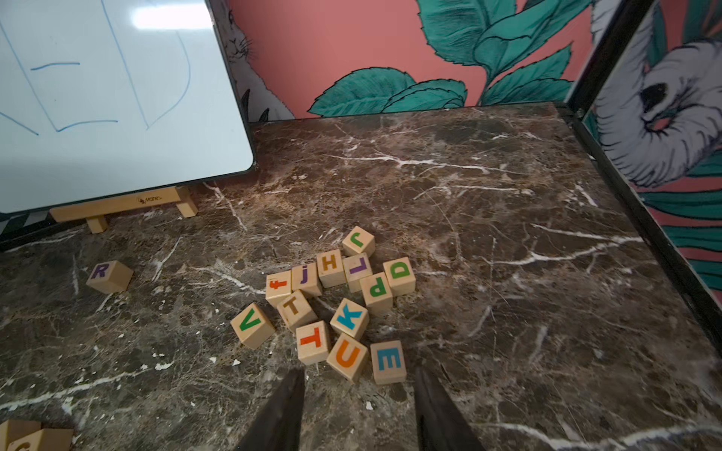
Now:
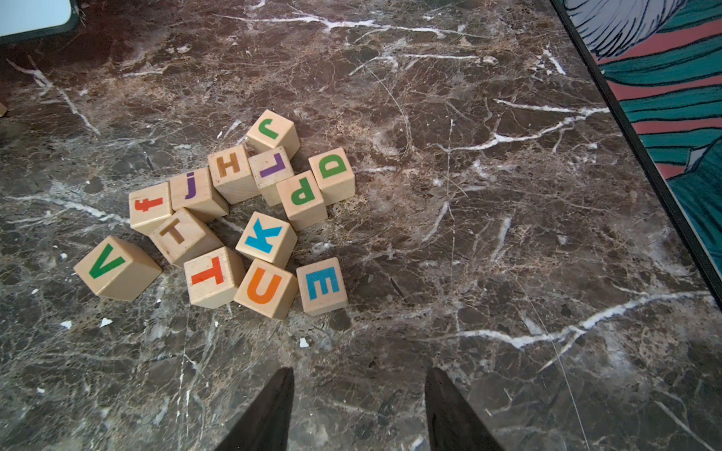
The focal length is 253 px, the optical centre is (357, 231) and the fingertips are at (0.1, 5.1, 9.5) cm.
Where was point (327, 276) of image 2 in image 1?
[392, 354]
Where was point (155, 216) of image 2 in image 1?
[281, 293]
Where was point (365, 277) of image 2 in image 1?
[419, 359]
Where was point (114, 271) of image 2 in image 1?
[253, 327]
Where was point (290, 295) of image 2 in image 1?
[363, 365]
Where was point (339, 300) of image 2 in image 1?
[400, 375]
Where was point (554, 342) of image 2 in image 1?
out of view
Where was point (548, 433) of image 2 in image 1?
out of view
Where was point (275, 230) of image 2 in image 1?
[357, 313]
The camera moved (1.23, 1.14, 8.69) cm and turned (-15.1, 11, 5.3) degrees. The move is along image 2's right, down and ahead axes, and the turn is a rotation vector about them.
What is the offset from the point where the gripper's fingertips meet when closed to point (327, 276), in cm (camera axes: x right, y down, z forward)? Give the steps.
Match in image 1: (392, 354)
Lens distortion: small
Corrected for the turn = (392, 354) rotated by (15.1, -11, -5.3) degrees = (349, 277)
Parallax in x = 349 - 327 = 22 px
Pixels from centre = 349 - 357 = -8 px
Depth = (focal length × move right - pixels from centre × move ahead) / parallax = (253 × 1.23 - (-8) × 8.69) / 22 = (311.19 - (-69.52)) / 22 = 380.71 / 22 = 17.3 cm
Right of the camera ≈ -2.1 cm
Down from the camera ≈ 2.8 cm
From the fingertips = (right, down, depth) - fingertips = (-2.1, 2.8, 17.3) - (0.1, 5.1, 9.5) = (-2.2, -2.3, 7.8) cm
Would closing now pinch that exact spot? no
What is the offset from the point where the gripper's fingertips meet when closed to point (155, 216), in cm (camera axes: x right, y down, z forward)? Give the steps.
Match in image 1: (281, 293)
Lens distortion: small
Corrected for the turn = (281, 293) rotated by (15.1, -11, -5.3) degrees = (231, 236)
Parallax in x = 231 - 155 = 76 px
Pixels from centre = 231 - 357 = -126 px
Depth = (focal length × move right - pixels from centre × move ahead) / parallax = (253 × 1.23 - (-126) × 8.69) / 76 = (311.19 - (-1094.94)) / 76 = 1406.13 / 76 = 18.5 cm
Right of the camera = (x - centre x) × depth / focal length = (155 - 357) × 18.5 / 253 = -14.8 cm
Down from the camera = (y - centre y) × depth / focal length = (216 - 231) × 18.5 / 253 = -1.1 cm
From the fingertips = (right, down, depth) - fingertips = (-14.8, -1.1, 18.5) - (0.1, 5.1, 9.5) = (-14.9, -6.2, 9.0) cm
Would closing now pinch that exact spot? no
